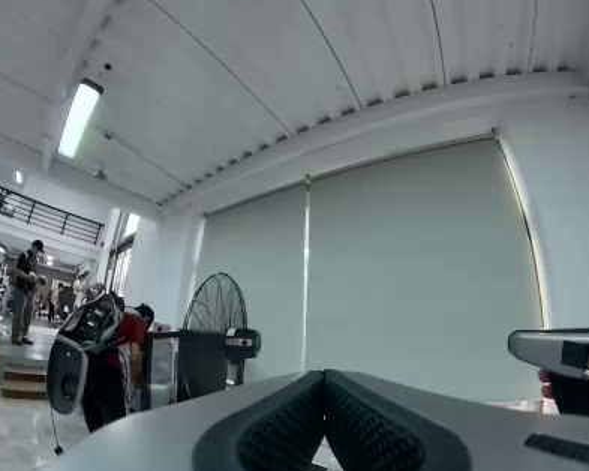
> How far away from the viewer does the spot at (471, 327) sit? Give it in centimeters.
132.7
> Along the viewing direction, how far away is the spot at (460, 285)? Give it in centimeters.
147.2
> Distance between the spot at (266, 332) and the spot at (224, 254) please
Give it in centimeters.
130.2
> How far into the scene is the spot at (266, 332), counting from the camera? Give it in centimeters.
237.3
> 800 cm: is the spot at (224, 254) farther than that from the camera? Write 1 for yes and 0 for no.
0
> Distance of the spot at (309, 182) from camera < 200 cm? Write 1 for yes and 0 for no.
0
